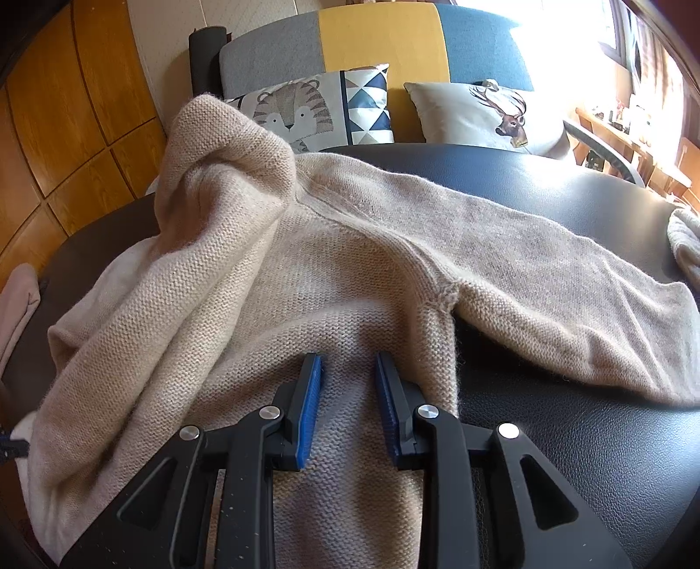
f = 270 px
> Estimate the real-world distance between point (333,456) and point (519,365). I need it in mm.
103 millimeters
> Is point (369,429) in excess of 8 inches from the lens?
no
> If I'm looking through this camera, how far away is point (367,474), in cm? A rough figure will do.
8 centimeters
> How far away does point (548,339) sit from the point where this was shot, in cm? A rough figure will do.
10 centimeters
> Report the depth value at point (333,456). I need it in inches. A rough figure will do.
3 inches
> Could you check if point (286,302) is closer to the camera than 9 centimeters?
no
